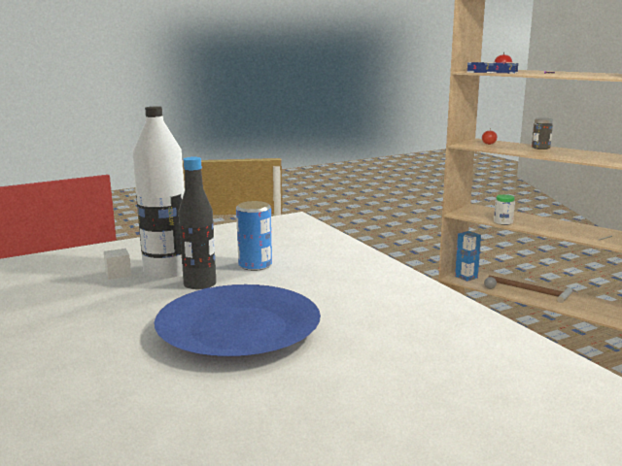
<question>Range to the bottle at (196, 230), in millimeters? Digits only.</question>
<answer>1134</answer>
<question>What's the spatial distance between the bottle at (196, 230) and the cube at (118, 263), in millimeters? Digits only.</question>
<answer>190</answer>
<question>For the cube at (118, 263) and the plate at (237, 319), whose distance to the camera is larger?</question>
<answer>cube</answer>
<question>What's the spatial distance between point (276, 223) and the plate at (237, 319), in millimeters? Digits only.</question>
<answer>528</answer>
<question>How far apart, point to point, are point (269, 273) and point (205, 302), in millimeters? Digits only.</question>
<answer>189</answer>
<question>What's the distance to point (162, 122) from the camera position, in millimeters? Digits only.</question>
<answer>1168</answer>
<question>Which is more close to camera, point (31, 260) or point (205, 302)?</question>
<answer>point (205, 302)</answer>
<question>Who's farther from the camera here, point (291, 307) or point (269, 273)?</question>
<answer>point (269, 273)</answer>
